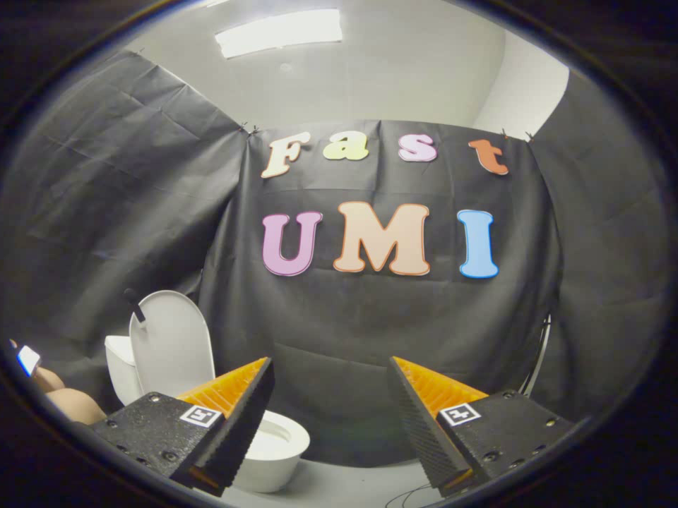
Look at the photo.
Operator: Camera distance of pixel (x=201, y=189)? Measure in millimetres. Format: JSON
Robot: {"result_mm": 1035}
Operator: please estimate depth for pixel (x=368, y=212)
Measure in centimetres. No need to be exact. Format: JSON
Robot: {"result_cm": 91}
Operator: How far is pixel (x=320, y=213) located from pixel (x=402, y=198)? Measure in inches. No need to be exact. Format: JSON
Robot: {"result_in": 14}
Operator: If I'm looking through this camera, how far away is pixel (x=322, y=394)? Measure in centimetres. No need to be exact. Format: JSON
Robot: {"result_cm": 69}
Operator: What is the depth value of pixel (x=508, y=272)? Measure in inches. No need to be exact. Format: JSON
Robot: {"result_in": 27}
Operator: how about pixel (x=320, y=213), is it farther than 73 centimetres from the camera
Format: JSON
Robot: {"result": true}
